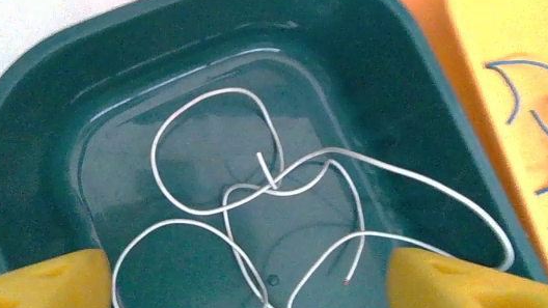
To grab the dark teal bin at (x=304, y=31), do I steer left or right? Confirmed: right.
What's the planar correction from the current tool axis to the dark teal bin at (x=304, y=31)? The gripper should go 2.7 cm right and 2.7 cm up.
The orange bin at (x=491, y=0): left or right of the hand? Right.
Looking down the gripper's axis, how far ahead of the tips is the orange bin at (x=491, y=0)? That'd be 17.4 cm.
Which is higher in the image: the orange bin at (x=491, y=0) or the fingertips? The orange bin at (x=491, y=0) is higher in the image.
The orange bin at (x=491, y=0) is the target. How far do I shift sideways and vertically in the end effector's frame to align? The alignment correction needed for the orange bin at (x=491, y=0) in gripper coordinates is 14.3 cm right and 3.2 cm up.
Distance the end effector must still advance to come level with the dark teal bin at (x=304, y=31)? Approx. 11.8 cm.
